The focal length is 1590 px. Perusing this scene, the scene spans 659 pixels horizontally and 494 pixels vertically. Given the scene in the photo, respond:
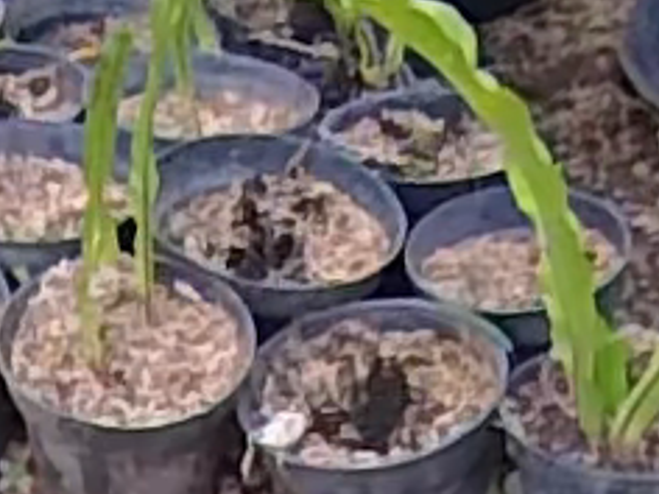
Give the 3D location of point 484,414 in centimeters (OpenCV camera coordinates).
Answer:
(7.6, 8.2, 77.9)

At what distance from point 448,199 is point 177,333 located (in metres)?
0.21

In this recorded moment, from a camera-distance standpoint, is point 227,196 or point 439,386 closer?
point 439,386

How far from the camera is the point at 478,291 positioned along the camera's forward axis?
0.93 m

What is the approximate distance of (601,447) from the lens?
75.3cm

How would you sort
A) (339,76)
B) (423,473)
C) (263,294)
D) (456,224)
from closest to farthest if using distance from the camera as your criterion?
1. (423,473)
2. (263,294)
3. (456,224)
4. (339,76)

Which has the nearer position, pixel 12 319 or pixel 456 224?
pixel 12 319

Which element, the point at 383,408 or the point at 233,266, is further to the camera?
the point at 233,266

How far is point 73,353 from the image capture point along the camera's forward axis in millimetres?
811

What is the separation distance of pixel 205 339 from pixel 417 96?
306 mm

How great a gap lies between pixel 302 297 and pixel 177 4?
0.19m

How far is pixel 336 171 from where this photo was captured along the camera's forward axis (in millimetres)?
992

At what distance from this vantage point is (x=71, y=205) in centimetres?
97.1

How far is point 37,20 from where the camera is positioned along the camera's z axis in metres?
1.26

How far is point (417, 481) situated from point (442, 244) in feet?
0.72

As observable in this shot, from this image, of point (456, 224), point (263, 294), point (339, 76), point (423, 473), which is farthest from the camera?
point (339, 76)

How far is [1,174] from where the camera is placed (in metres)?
1.00

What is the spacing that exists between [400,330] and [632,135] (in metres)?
0.48

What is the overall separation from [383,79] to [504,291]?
0.30 meters

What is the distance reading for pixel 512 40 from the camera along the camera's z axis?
1.43 metres

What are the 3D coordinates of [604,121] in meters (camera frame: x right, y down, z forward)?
(0.230, -0.105, 1.331)

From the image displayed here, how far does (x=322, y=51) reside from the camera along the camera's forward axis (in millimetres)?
1151

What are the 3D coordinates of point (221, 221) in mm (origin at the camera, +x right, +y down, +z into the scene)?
(-65, -15, 954)
